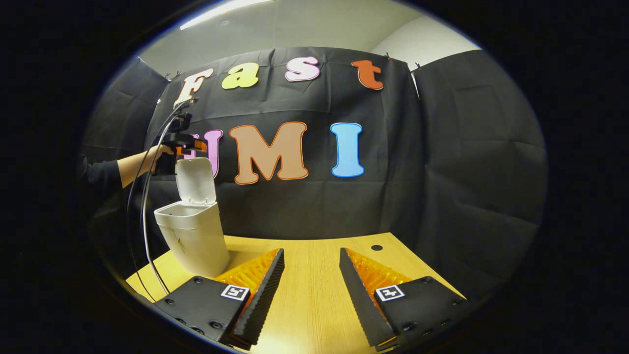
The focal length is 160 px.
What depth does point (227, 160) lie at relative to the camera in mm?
707

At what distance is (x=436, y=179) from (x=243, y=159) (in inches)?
39.76

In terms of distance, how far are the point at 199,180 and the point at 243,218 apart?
13.98 inches

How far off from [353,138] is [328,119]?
0.153 metres

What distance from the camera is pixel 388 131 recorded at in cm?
69.5

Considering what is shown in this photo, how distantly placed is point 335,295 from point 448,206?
757mm

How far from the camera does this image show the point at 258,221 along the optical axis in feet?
2.572

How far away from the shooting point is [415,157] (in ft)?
2.396

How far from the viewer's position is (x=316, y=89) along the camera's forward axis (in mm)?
653

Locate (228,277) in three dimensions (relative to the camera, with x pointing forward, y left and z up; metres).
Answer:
(0.086, 0.057, -0.066)

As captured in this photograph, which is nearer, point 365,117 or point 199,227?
point 199,227

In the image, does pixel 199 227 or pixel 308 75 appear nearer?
pixel 199 227

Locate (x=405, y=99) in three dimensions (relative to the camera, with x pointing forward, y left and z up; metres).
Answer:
(0.659, -0.542, 0.603)

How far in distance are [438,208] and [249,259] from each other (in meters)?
0.993

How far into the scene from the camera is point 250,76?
642 millimetres

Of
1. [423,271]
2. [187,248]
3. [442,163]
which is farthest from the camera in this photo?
[442,163]

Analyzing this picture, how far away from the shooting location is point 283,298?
0.362 metres

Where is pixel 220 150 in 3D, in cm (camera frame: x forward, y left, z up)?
(69.6, 44.7, 23.7)

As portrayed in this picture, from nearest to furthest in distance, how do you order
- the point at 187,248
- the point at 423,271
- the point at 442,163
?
the point at 187,248 < the point at 423,271 < the point at 442,163

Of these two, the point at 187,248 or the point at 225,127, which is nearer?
the point at 187,248

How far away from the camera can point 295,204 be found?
2.547 feet

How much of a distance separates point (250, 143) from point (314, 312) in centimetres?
77.7

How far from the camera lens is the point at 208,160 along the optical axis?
477 millimetres
